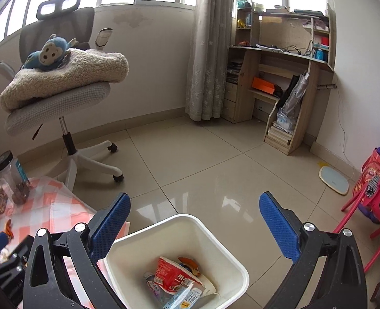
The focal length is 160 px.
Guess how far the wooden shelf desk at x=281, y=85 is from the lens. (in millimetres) approx. 1147 mm
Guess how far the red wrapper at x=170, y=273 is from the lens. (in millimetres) approx. 345 mm
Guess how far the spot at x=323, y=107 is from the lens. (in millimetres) approx. 892 mm
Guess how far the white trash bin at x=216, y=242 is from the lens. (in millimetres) approx. 275 mm
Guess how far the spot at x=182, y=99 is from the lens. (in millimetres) approx. 1442 mm
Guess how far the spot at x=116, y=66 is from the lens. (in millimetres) approx. 466 mm
